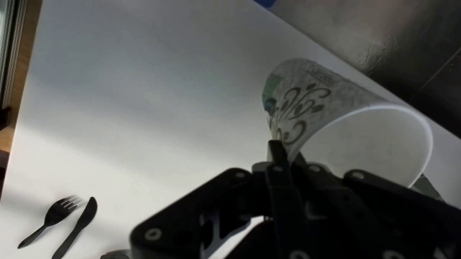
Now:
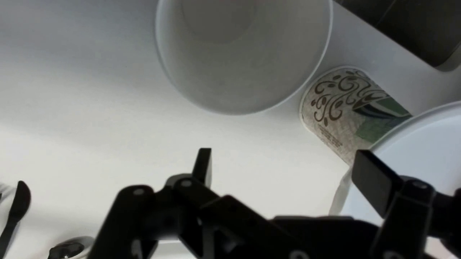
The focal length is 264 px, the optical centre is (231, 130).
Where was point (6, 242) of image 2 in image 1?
[69, 244]
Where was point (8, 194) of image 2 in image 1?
[80, 205]
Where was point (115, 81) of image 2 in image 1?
[182, 129]
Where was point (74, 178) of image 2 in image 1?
[133, 200]
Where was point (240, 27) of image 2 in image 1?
hidden
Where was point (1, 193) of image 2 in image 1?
[76, 205]
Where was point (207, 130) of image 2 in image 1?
hidden
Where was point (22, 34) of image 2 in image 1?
[121, 90]
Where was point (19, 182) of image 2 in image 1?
[91, 197]
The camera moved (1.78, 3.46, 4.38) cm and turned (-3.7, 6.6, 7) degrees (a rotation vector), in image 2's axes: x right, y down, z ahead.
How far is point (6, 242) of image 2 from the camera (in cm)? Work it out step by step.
In image 1: (69, 244)
Lens distortion: small
Without the rotation = (69, 244) rotated by (3.7, -6.6, -7) degrees = (45, 254)
Disparity in x = 45 - 6 = 39 px
Pixels from centre = 45 - 231 = -186 px
Depth = (focal length * move right - pixels from centre * move ahead) / disparity = (264 * 1.78 - (-186) * 4.38) / 39 = (469.92 - (-814.68)) / 39 = 1284.6 / 39 = 32.9 cm
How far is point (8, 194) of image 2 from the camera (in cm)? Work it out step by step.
In image 1: (80, 205)
Lens distortion: small
Without the rotation = (80, 205) rotated by (3.7, -6.6, -7) degrees = (50, 212)
Disparity in x = 50 - 8 = 42 px
Pixels from centre = 50 - 231 = -181 px
Depth = (focal length * move right - pixels from centre * move ahead) / disparity = (264 * 1.78 - (-181) * 4.38) / 42 = (469.92 - (-792.78)) / 42 = 1262.7 / 42 = 30.1 cm
